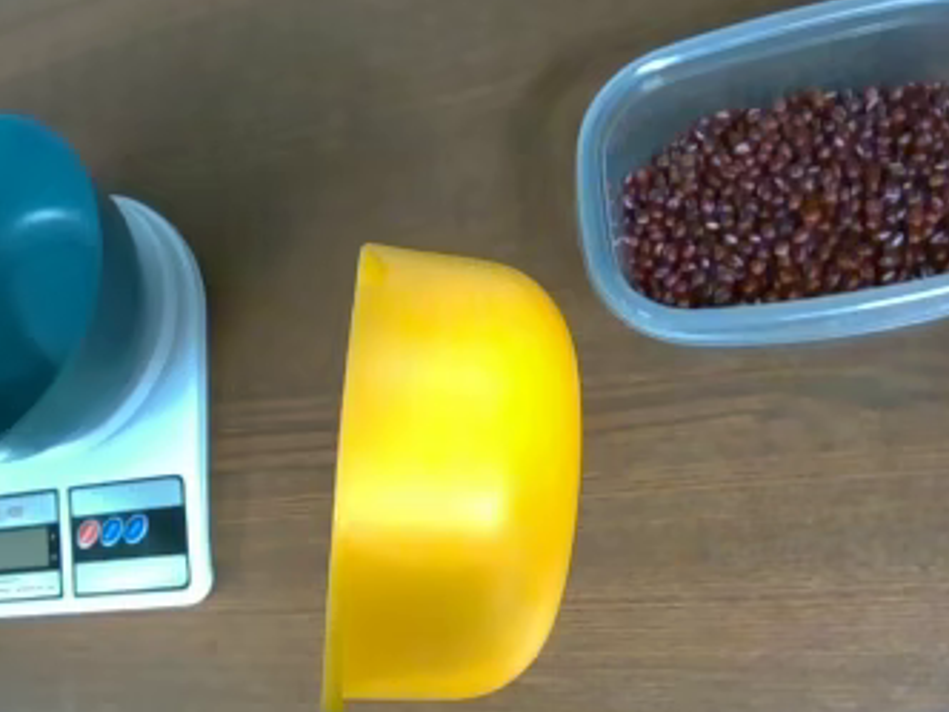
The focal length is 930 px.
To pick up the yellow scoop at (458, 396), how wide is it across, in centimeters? About 2.7 centimeters
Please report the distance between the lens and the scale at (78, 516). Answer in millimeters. About 470 millimeters
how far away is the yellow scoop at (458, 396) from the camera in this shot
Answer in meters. About 0.101 meters
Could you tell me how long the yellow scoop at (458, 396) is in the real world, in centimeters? About 5.2 centimeters
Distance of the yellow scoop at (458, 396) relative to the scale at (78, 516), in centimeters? About 40.0 centimeters
